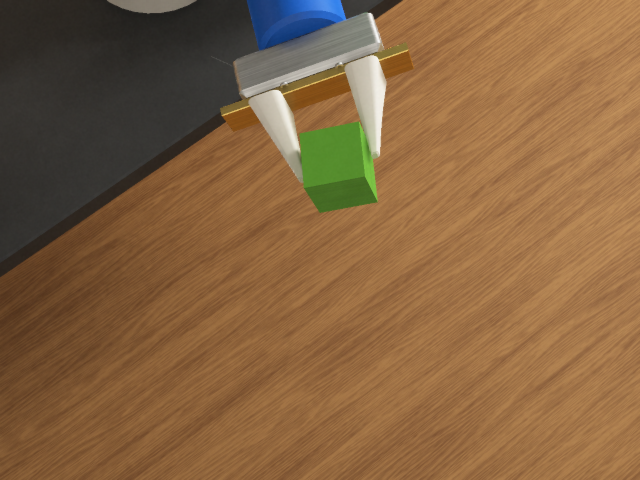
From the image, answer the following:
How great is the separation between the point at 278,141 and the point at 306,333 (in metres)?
1.095

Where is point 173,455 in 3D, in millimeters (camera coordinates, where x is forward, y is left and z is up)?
(1550, 244, -358)

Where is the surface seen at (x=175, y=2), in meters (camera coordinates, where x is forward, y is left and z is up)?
(0.829, 0.128, 0.211)

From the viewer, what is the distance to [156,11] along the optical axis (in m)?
0.836

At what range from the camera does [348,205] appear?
0.531m

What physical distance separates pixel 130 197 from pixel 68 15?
851 mm

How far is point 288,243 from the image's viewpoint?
5.421ft

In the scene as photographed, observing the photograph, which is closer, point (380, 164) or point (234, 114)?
point (234, 114)

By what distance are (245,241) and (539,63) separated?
0.646m

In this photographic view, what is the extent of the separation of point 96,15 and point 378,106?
0.413 meters

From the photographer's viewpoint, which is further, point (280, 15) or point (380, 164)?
point (380, 164)

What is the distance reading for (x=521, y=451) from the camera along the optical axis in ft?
5.090

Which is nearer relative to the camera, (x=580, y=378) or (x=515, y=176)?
(x=580, y=378)

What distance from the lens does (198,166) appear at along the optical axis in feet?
5.555

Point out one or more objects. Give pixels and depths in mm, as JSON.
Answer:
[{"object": "block", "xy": [338, 167], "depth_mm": 506}]

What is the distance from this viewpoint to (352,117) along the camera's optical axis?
172.0cm

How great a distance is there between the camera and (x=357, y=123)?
513 mm

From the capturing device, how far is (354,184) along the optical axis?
0.508 m
